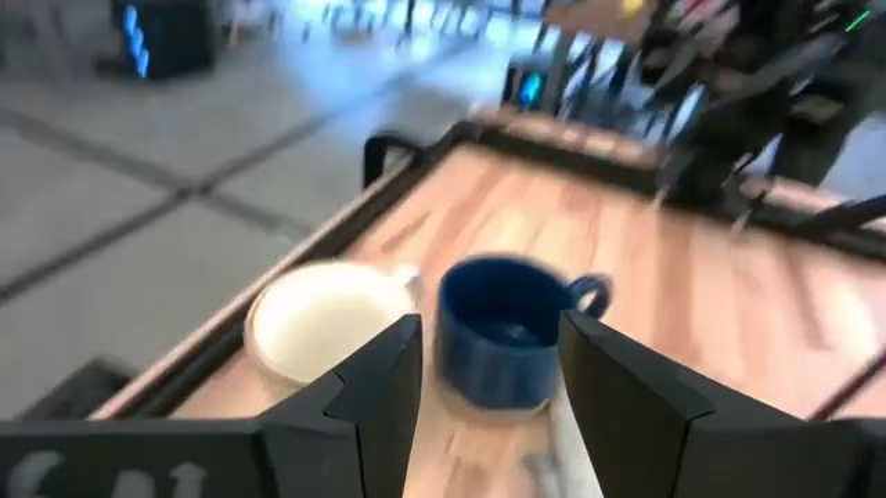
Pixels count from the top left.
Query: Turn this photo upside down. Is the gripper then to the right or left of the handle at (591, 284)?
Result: right
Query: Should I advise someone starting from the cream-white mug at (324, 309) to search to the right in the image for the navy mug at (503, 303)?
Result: yes
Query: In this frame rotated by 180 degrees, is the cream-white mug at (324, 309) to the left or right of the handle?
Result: right
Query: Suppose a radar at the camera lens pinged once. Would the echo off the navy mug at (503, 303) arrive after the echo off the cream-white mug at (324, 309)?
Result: yes
